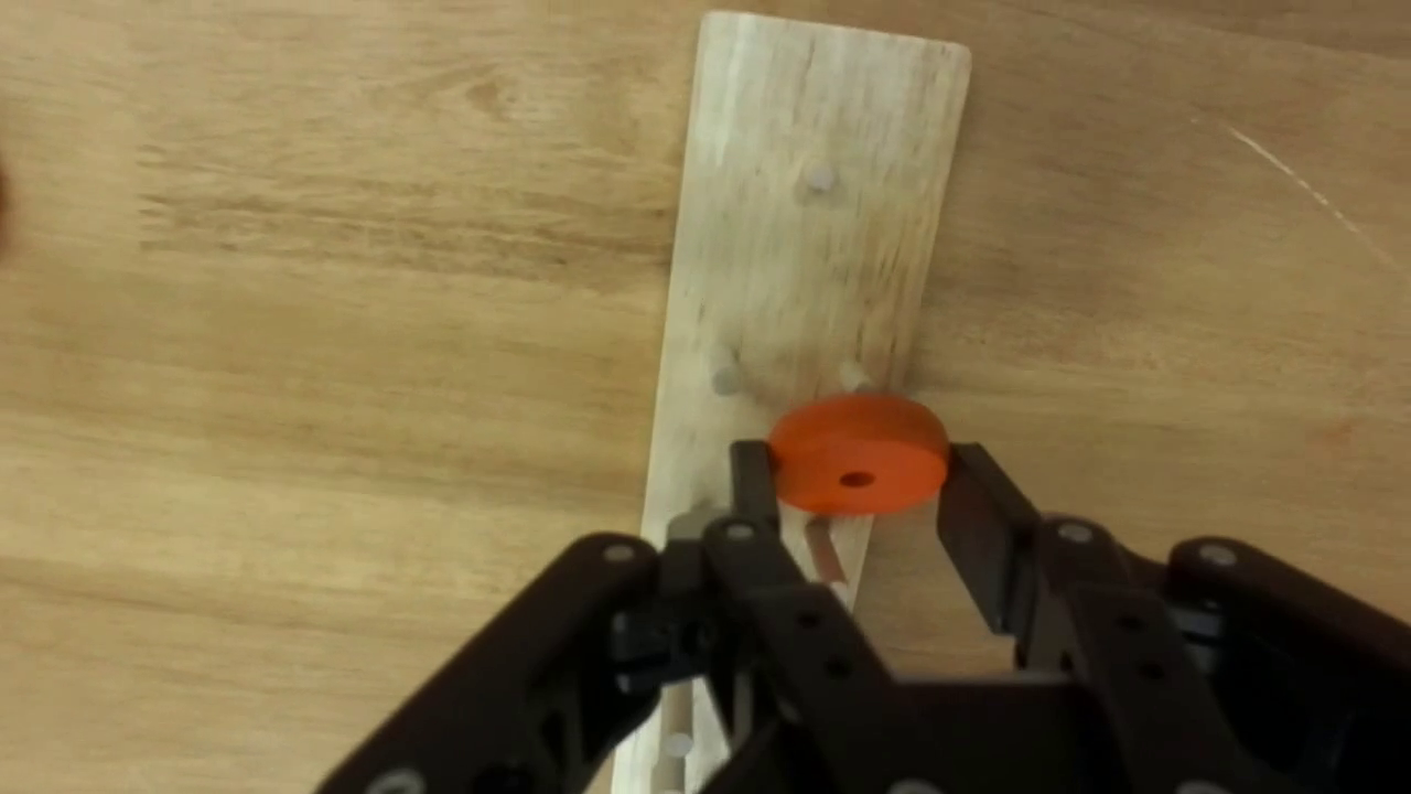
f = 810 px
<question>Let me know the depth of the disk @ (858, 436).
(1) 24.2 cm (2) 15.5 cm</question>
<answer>(2) 15.5 cm</answer>
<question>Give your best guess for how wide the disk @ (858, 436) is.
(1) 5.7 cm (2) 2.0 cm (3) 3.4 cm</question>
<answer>(3) 3.4 cm</answer>
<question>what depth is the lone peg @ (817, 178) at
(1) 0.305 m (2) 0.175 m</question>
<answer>(2) 0.175 m</answer>
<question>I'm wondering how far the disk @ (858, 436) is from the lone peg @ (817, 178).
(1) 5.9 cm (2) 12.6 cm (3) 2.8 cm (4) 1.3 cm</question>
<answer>(1) 5.9 cm</answer>
